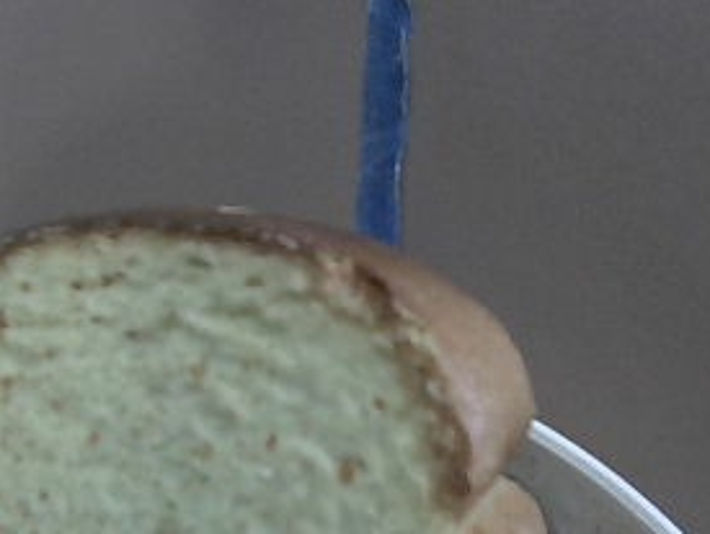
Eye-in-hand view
What is the Euclidean distance between the surface at (264, 83) and the surface at (305, 354)? Tell me briefly.
Around 132 mm, point to point.
Seen from the camera, which is farther off, the surface at (305, 354) or the surface at (246, 174)? Tell me briefly.
The surface at (246, 174), I'd say.
I need to know which of the surface at (264, 83) and the surface at (708, 509) is farther from the camera. Tell me briefly.
Looks like the surface at (264, 83).
Work out how much farther the surface at (120, 179) lies from the camera than the surface at (298, 290) does. Tell me briefly.
Approximately 133 mm.
For this image, determine the depth of the surface at (174, 60). Tell me briefly.
Close to 260 mm.
How far apart are the surface at (120, 179) and the surface at (174, 60) in real space, point to point? Tell me briefly.
About 29 mm apart.
How much is the distance from the surface at (298, 290) to the surface at (708, 509)? Tell me briefly.
Somewhere around 120 mm.
